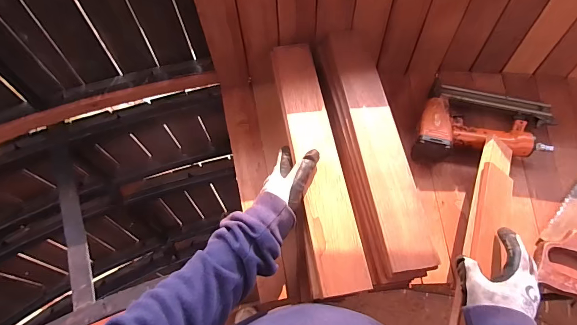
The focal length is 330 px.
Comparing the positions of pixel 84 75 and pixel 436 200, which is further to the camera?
pixel 84 75

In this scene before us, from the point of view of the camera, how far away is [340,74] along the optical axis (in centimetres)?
56.8

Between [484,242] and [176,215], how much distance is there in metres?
0.892

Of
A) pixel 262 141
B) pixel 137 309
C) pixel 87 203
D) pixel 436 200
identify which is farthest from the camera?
pixel 87 203

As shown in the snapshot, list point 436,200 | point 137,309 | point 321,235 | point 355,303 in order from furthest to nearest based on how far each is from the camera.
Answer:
point 355,303 → point 436,200 → point 321,235 → point 137,309

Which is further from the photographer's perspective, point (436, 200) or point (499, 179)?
point (436, 200)

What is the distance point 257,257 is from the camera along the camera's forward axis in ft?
1.371

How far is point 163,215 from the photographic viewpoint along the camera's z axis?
3.525ft

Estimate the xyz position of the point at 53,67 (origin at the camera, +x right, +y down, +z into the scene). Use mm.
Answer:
(-439, -177, 623)

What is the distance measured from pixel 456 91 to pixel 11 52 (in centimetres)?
79.2

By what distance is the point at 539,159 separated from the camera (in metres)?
0.605

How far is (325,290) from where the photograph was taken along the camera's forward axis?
417 millimetres

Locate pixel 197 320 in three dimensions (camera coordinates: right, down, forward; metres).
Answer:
(-0.102, 0.177, 0.373)

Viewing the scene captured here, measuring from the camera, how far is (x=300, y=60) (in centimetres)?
57.4

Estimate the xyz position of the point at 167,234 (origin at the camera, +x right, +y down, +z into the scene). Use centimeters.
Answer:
(-40.3, 24.1, 111.3)

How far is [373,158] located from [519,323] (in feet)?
0.860

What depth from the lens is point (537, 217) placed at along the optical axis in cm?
55.9

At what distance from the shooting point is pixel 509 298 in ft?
1.263

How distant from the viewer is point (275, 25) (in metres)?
0.593

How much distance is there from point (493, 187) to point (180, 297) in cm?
46.4

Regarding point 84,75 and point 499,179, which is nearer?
point 499,179

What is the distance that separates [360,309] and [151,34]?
3.791ft

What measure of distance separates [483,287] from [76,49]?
2.455 ft
